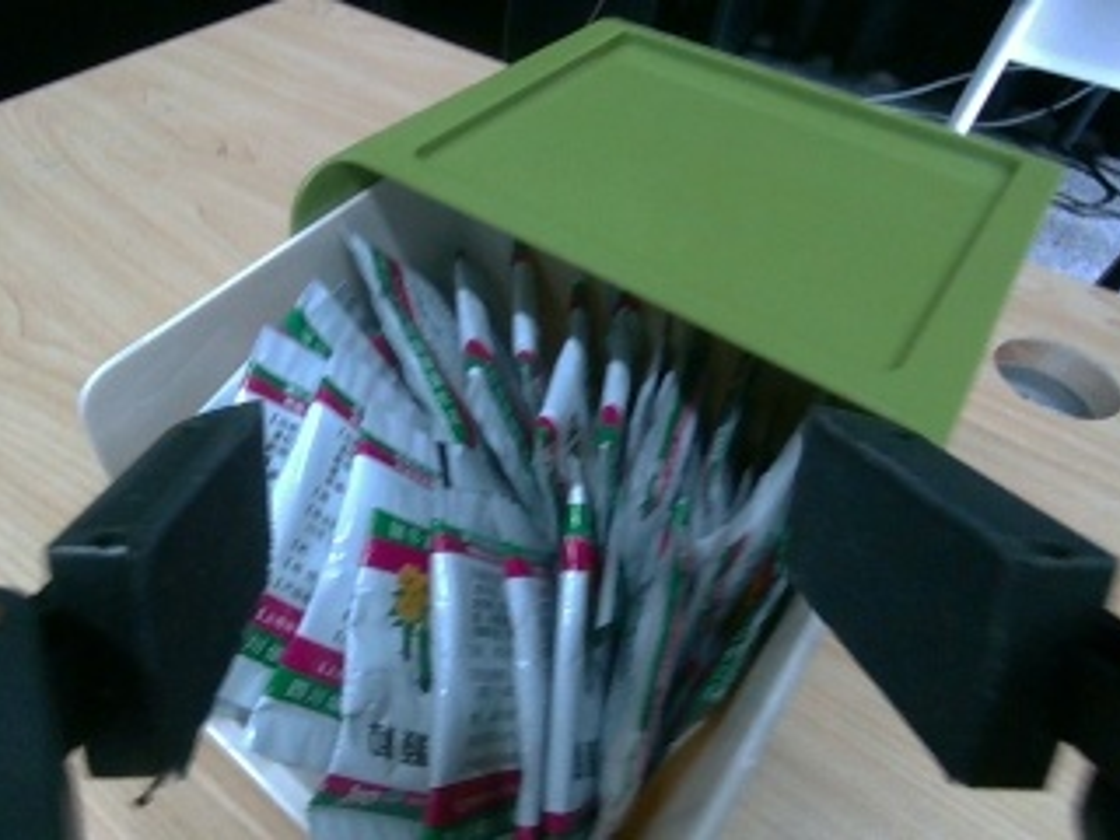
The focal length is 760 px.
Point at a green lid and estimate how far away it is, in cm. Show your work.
Position in the image: (796, 215)
Edge pixels: (427, 111), (998, 302)
Apparent size = sqrt((998 - 427)**2 + (302 - 111)**2) = 602 px
True size ~ 13.8 cm
Distance = focal length * true size / apparent size = 760 * 13.8 / 602 = 17.4 cm
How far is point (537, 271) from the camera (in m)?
0.218
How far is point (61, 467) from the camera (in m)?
0.277
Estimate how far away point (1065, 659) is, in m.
0.064
